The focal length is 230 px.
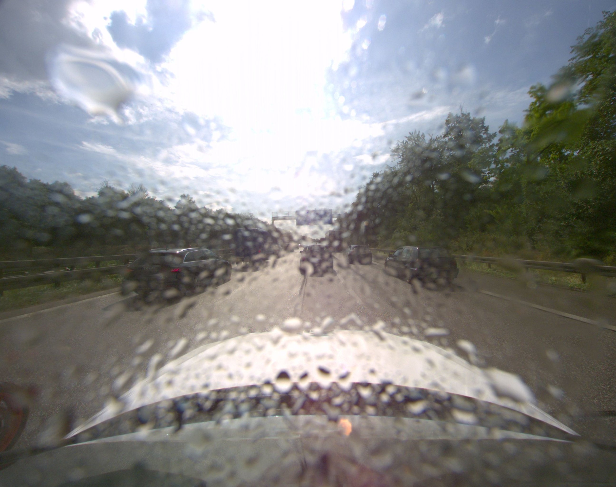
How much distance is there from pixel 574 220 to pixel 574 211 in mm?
417

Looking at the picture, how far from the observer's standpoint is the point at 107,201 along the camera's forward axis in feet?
172

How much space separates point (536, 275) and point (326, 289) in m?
8.88

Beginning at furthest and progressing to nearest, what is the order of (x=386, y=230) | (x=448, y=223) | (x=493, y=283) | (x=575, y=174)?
(x=386, y=230)
(x=448, y=223)
(x=575, y=174)
(x=493, y=283)

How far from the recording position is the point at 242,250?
1532cm

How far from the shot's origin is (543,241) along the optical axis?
12.8 meters

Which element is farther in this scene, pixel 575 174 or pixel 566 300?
pixel 575 174

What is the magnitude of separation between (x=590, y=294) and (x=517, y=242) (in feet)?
29.8

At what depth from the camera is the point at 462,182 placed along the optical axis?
21773 mm

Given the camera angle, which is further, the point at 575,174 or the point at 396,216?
the point at 396,216

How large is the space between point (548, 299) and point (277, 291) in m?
7.31

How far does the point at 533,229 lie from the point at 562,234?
147 centimetres

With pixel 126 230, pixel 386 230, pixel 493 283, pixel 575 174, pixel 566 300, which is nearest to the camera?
pixel 566 300

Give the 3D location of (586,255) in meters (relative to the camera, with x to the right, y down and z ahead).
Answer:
(12.12, 0.60, 10.18)

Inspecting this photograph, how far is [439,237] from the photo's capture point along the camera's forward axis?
940 inches

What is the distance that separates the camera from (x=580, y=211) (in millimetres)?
10597

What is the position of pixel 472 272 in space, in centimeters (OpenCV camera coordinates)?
(800, 149, 1151)

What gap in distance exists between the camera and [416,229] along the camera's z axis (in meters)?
32.2

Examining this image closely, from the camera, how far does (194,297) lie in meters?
6.89

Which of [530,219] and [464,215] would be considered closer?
[530,219]

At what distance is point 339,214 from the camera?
50.8 m

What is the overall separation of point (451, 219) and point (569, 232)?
1358 cm

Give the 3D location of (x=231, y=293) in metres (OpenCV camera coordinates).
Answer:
(-2.52, 1.58, 7.14)
